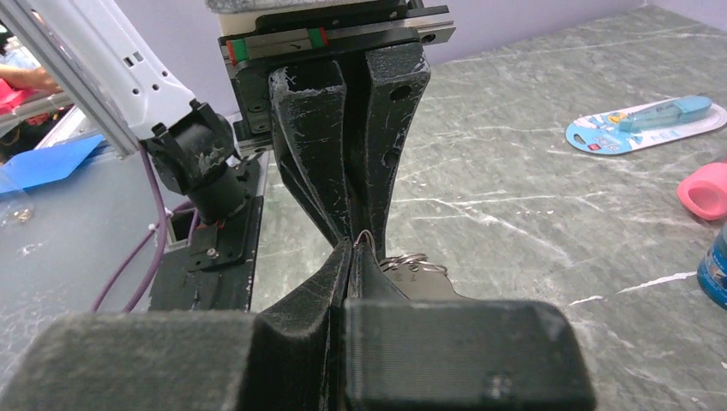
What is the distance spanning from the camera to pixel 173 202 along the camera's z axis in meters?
0.543

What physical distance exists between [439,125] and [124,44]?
383 millimetres

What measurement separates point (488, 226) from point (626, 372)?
0.168 meters

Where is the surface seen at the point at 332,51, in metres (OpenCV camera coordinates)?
(-0.012, -0.047, 0.114)

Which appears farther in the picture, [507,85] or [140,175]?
[140,175]

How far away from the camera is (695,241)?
319mm

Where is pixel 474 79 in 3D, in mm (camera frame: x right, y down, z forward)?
(171, -204, 607)

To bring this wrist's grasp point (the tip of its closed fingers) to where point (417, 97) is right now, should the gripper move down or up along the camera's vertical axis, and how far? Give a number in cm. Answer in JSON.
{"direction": "up", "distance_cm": 5.6}

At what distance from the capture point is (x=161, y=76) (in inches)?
14.84

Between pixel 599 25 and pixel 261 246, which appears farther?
pixel 599 25

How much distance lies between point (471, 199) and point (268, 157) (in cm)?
32.4

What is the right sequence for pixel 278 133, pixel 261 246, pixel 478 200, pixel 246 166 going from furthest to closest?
pixel 246 166
pixel 261 246
pixel 478 200
pixel 278 133

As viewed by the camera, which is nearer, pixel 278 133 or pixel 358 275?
pixel 358 275

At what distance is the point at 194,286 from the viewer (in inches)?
16.32

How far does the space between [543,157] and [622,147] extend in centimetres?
8.3

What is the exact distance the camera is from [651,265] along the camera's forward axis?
31.3 cm

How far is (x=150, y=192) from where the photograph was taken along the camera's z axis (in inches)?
22.82

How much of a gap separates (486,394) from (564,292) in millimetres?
331

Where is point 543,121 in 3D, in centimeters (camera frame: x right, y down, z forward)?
(22.8, -10.9, 48.7)

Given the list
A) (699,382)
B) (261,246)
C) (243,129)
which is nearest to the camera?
(243,129)

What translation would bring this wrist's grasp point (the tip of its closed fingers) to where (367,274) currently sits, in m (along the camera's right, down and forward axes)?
(0.005, 0.001, -0.045)

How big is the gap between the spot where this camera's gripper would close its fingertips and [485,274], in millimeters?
231

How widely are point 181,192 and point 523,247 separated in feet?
1.216

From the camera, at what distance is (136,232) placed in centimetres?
51.4

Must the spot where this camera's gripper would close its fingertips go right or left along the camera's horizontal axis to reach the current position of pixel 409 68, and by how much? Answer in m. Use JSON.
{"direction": "right", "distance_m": 0.018}

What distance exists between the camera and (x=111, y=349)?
0.103 ft

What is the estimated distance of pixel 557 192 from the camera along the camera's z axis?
0.394 m
